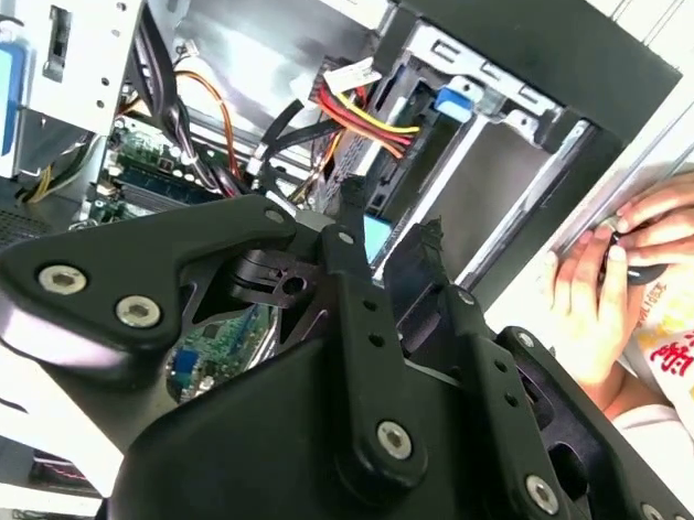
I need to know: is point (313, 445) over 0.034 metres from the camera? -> Yep.
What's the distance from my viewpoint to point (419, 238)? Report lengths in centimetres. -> Looks like 15 centimetres.
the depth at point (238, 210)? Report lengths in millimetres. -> Point (238, 210) sits about 104 millimetres away.
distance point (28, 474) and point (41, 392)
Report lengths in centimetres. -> My estimate is 35 centimetres.
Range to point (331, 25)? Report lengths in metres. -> Around 0.32 metres.
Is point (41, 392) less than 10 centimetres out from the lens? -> Yep.
